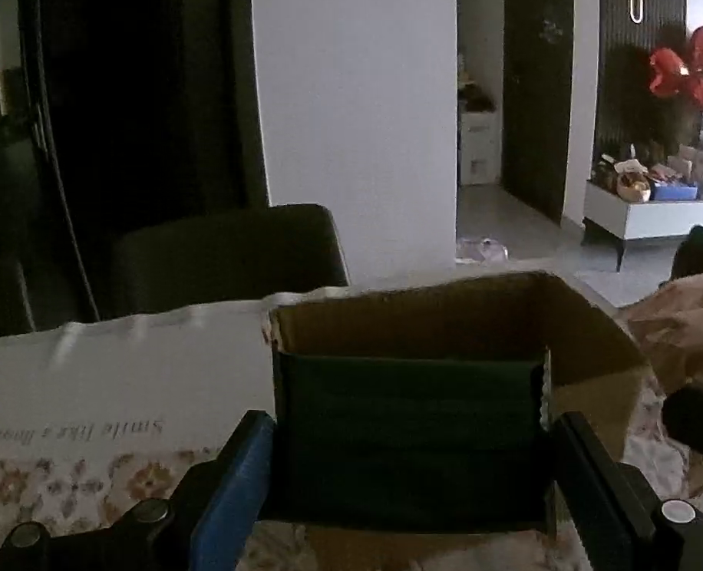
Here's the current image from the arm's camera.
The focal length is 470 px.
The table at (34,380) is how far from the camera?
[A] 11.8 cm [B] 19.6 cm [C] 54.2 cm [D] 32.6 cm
C
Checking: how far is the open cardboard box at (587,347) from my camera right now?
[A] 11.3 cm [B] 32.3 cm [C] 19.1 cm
B
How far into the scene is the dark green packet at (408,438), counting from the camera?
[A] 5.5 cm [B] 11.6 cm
B
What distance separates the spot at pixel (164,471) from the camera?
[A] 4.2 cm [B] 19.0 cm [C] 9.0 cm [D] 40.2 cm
D
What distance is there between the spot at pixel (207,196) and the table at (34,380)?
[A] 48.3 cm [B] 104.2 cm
B
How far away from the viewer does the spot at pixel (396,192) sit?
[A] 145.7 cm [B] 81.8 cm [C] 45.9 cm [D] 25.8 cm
A
